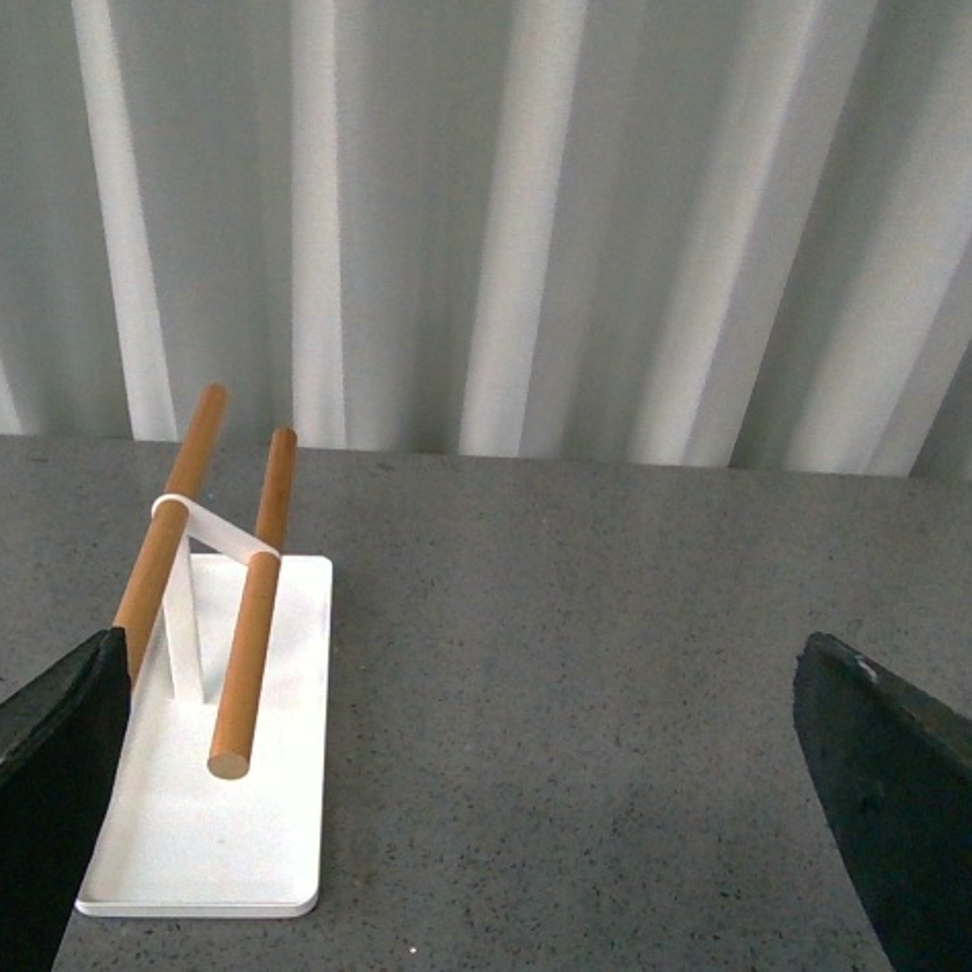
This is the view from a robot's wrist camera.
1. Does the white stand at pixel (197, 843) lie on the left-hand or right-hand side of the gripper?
The answer is left.
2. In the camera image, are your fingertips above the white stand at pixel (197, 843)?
Yes.
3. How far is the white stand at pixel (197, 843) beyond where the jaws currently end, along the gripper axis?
The white stand at pixel (197, 843) is 16.9 centimeters ahead.
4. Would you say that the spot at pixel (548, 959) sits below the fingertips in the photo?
Yes.
